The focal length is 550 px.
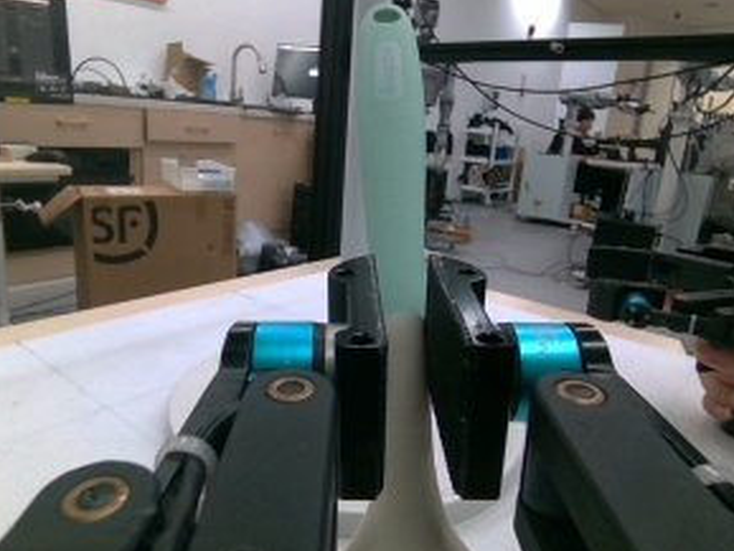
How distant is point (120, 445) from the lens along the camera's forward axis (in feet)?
0.930

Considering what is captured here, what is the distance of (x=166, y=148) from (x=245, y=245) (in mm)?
690

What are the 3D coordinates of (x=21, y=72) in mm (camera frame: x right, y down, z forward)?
(-1047, -616, 1628)

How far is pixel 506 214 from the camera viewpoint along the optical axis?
5359 mm

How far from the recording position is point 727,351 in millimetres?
306

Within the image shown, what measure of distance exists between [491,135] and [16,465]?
5.323 m

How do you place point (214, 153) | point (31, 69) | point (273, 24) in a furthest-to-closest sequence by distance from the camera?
point (273, 24) → point (214, 153) → point (31, 69)

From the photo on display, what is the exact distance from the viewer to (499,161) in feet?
17.190

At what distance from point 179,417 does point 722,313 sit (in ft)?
0.951

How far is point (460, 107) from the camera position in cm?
508.1

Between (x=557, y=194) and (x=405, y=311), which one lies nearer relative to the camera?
(x=405, y=311)

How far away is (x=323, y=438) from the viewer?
0.061m

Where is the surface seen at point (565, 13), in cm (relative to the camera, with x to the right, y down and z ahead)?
(196.8, -260.6, 554.9)

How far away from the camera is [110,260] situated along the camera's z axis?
1762 mm

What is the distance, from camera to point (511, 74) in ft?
17.758

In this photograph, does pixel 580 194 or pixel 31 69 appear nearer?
pixel 31 69

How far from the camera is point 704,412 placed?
0.381 meters

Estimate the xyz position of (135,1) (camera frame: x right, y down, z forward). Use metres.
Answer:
(-1.237, -1.467, 2.899)

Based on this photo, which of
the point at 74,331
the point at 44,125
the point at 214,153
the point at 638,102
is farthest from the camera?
the point at 638,102

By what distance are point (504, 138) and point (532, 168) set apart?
42.5 cm

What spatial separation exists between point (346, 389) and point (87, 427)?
0.902ft

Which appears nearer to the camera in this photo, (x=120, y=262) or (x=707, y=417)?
(x=707, y=417)

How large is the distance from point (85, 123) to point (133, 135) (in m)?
0.229
